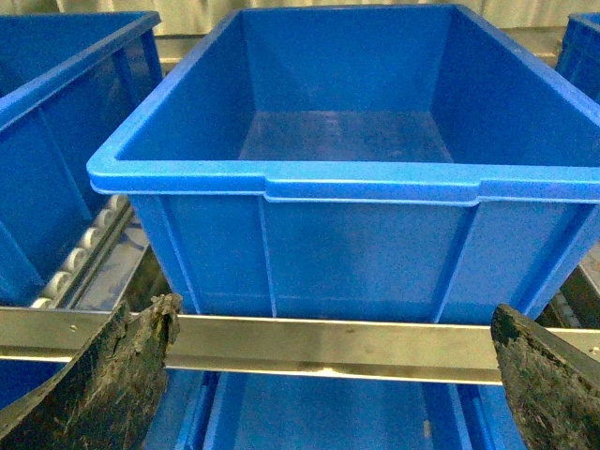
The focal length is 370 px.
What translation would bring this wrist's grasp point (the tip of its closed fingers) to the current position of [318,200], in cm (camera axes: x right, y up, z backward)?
(0.2, 3.9, -11.1)

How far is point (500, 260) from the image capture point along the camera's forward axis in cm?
25.5

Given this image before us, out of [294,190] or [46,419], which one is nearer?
[46,419]

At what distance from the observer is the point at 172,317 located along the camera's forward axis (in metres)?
0.098

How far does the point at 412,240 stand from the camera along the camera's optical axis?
0.245m

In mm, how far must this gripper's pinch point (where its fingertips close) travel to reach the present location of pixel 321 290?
193

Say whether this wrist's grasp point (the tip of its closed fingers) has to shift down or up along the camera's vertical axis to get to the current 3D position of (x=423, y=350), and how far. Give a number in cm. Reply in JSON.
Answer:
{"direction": "down", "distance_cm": 7.4}

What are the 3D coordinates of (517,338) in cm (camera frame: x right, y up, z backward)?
(5.1, -2.6, -8.7)

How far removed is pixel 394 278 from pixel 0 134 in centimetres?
34.9

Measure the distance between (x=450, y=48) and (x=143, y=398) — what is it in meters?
0.623

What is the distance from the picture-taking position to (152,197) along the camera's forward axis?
9.23 inches

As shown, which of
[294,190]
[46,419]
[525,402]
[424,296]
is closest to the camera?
[46,419]

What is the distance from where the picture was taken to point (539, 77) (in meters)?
0.318

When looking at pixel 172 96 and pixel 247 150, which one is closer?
pixel 172 96

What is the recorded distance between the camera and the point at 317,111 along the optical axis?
2.171 ft

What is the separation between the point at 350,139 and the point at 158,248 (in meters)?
0.400

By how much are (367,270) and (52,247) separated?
13.33 inches

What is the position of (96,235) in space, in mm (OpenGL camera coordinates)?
(-225, -8, -410)

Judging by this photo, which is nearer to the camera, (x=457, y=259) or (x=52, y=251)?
(x=457, y=259)

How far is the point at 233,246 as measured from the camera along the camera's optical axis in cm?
26.3

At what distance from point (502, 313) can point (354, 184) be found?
0.120 metres

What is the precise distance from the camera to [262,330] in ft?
0.974

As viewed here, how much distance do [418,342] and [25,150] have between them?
1.273 ft

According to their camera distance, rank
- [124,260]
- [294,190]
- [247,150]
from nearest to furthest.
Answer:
[294,190], [124,260], [247,150]

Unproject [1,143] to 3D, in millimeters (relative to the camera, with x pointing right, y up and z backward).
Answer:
(-258, 73, -319)

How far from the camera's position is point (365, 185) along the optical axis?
0.665 ft

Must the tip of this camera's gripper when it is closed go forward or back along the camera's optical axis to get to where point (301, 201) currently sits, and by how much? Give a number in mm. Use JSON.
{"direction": "forward", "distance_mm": 113}
